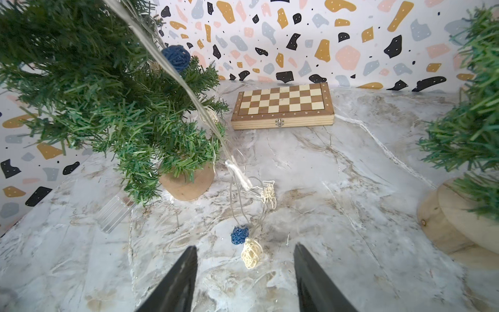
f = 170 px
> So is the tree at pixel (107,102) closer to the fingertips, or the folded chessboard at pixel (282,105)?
The tree.
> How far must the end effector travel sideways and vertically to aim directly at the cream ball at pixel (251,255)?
Right by 0.8 centimeters, down by 16.1 centimeters.
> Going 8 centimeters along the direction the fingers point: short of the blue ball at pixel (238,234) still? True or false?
True.
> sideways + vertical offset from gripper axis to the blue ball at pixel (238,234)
Left by 1.3 centimeters, down by 15.1 centimeters.
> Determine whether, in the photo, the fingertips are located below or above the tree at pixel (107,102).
Below.
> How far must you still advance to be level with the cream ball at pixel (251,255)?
11.4 centimeters.
